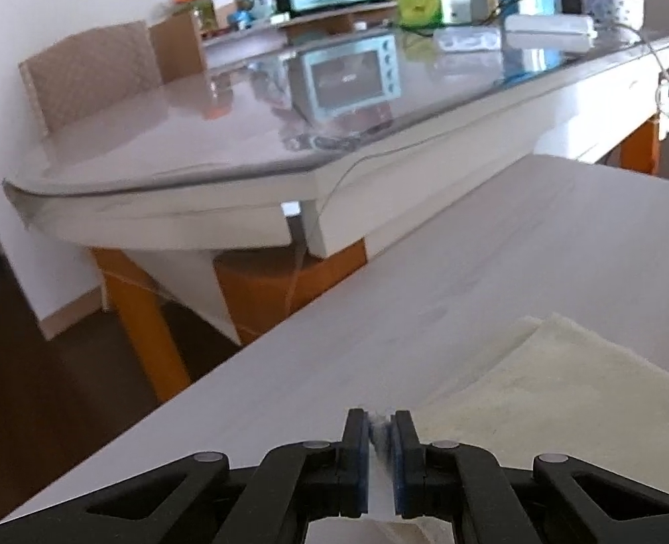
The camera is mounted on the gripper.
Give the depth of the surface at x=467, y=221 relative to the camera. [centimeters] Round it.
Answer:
38 cm
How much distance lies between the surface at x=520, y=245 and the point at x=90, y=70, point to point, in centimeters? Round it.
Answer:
144 cm
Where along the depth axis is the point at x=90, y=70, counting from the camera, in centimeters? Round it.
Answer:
130 cm
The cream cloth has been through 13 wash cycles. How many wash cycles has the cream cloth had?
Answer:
13 wash cycles
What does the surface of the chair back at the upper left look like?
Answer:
beige with a faint diamond pattern
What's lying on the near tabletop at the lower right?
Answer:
a cream-coloured cloth
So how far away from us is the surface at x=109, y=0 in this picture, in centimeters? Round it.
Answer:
140 cm
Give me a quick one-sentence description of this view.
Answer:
A black two-finger gripper is over a pale tabletop with a cream cloth on it, and a cluttered table with a glossy top and a chair stand behind.
